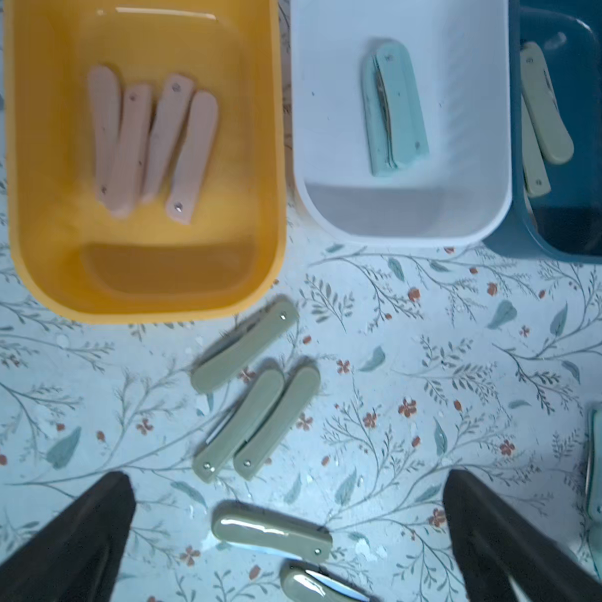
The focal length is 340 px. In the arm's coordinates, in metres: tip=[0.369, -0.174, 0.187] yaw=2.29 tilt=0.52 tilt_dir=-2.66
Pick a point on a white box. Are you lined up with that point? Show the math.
White box: pixel (400, 224)
Spot straight below the gripper: (266, 373)
Gap right in the image ≈ 0.115 m
Gap up in the image ≈ 0.118 m
Image right, in the arm's axes = (cos(yaw), sin(yaw)) = (cos(2.29), sin(2.29)) = (-0.659, 0.752)
Image up, in the arm's axes = (-sin(yaw), cos(yaw)) = (-0.752, -0.659)
Move = gap right × image right + gap up × image up = 0.115 × (-0.659, 0.752) + 0.118 × (-0.752, -0.659) = (-0.165, 0.009) m
New position = tip + move = (0.369, -0.174) + (-0.165, 0.009) = (0.204, -0.165) m
Length of the move = √((-0.165)² + 0.009²) = 0.165 m
Lined up (within 0.02 m)? 0.165 ≥ 0.02, so no
